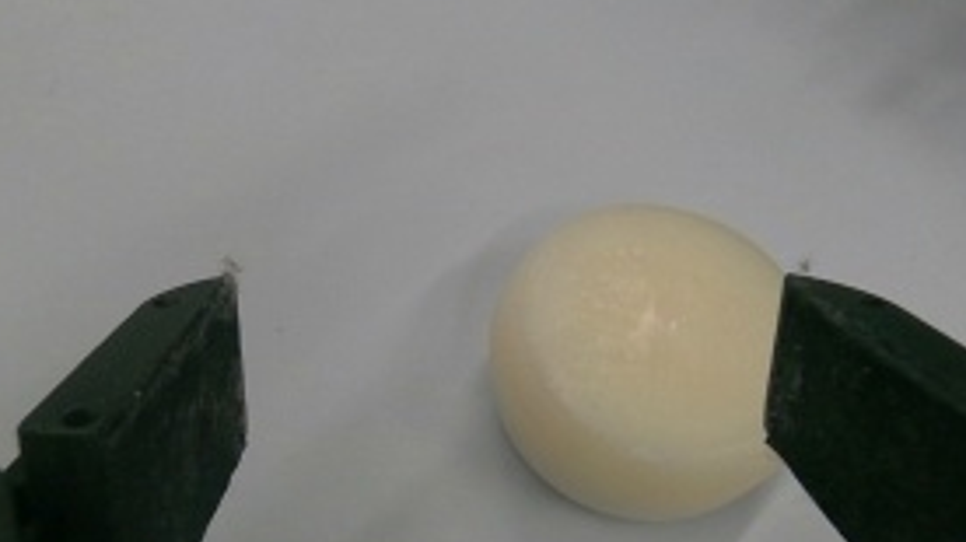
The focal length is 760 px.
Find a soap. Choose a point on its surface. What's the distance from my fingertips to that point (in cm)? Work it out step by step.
Where the fingertips would meet: at (492, 330), depth ≈ 11.4 cm
Soap: at (638, 354), depth ≈ 14.9 cm
Ahead = object depth - fingertip depth = 14.9 - 11.4 = 3.5 cm
Right of the fingertips ≈ 3.2 cm
Down from the fingertips ≈ 0.7 cm
Straight-line distance = √(ahead² + right² + down²) = √(3.5² + 3.2² + 0.7²) = 4.8 cm
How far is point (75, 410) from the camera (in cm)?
6.9
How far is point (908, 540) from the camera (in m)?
0.075
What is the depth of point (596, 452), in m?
0.143
